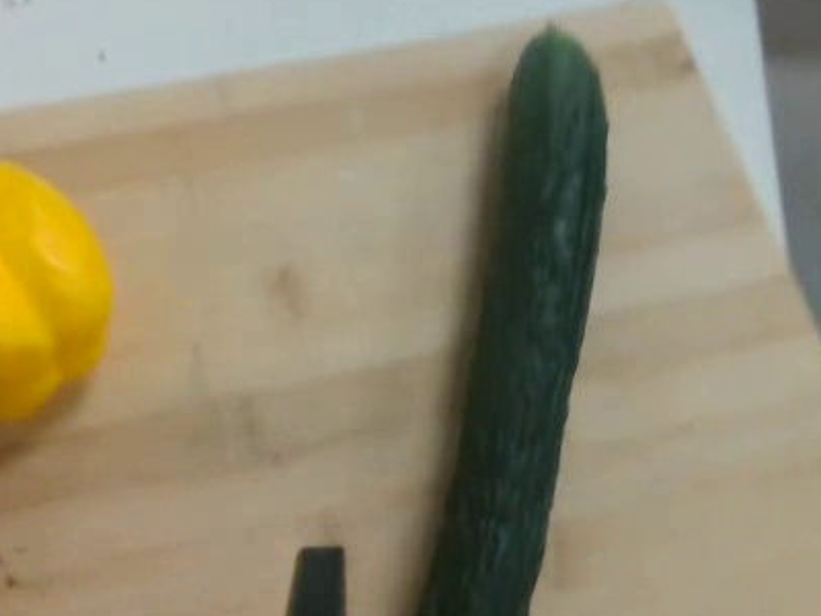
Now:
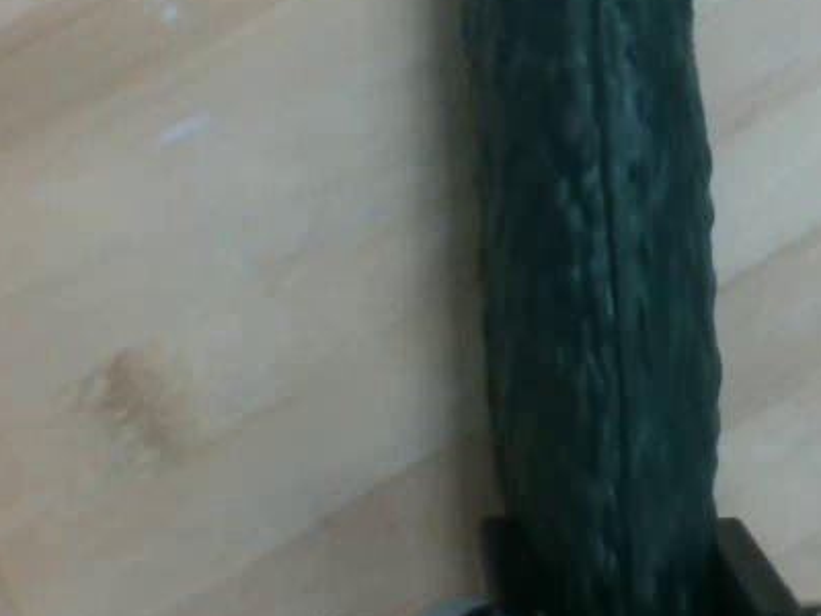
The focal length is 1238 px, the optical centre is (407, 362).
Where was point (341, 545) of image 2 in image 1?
[368, 381]
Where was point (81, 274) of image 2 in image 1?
[278, 224]
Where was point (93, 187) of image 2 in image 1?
[296, 187]
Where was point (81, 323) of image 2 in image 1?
[271, 246]
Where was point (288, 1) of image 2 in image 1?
[416, 131]
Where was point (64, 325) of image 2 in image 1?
[263, 244]
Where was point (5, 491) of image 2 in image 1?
[212, 310]
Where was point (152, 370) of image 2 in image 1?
[300, 277]
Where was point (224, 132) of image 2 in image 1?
[367, 181]
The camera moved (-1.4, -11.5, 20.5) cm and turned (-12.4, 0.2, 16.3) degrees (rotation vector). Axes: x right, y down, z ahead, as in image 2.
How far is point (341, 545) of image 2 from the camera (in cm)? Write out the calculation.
In image 1: (368, 381)
Lens distortion: small
Without the rotation = (368, 381) rotated by (12.4, -0.2, -16.3) degrees = (331, 124)
Parallax in y = 124 − 545 = -421 px
Pixels from centre = 124 − 362 = -238 px
Depth = (focal length × move down − pixels from centre × move ahead) ÷ parallax = (1238 × (-11.5) − (-238) × 20.5) ÷ (-421) = (-14237 − (-4879)) ÷ (-421) = -9358 ÷ (-421) = 22.2 cm
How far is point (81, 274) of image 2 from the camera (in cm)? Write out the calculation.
In image 1: (278, 224)
Lens distortion: small
Without the rotation = (278, 224) rotated by (12.4, -0.2, -16.3) degrees = (193, -9)
Parallax in y = -9 − 274 = -283 px
Pixels from centre = -9 − 362 = -371 px
Depth = (focal length × move down − pixels from centre × move ahead) ÷ parallax = (1238 × (-11.5) − (-371) × 20.5) ÷ (-283) = (-14237 − (-7605.5)) ÷ (-283) = -6631.5 ÷ (-283) = 23.4 cm
